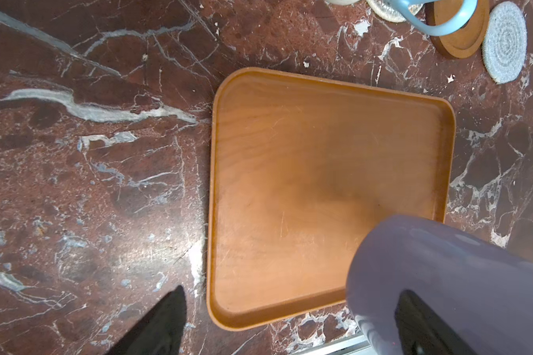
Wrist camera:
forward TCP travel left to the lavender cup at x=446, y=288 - 1.0 in
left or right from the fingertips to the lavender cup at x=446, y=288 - right
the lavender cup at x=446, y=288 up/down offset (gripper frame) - 1.0 in down
